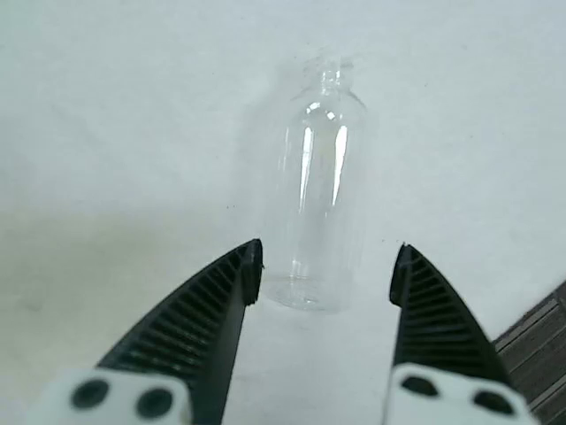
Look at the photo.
Let me know whether the spot at x=517, y=187 is farther from the camera than 0.4 meters. Reply YES or NO.
Answer:
NO
Estimate the distance from the camera to the spot at x=103, y=297. Answer in m. Just the number.
Answer:
0.209
What distance is the spot at x=305, y=60 from the camera at (m)? Just the number.
Answer:
0.217
